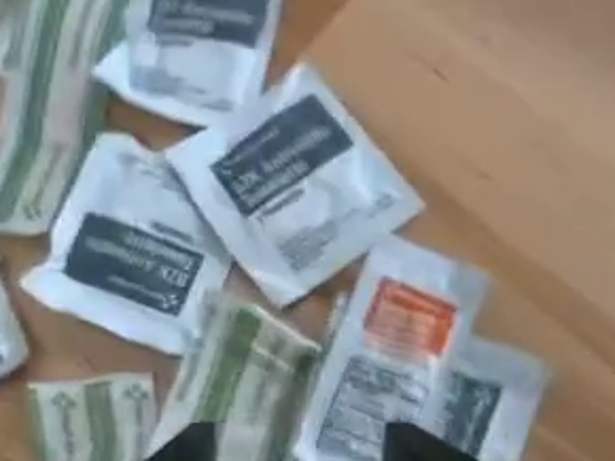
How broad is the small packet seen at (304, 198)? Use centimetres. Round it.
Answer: About 5 centimetres
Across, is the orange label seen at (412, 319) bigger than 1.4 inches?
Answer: Nope
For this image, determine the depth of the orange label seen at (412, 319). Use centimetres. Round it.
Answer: About 18 centimetres
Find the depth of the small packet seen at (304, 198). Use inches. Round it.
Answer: About 7 inches
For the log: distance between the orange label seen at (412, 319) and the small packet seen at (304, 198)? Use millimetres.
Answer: About 45 millimetres
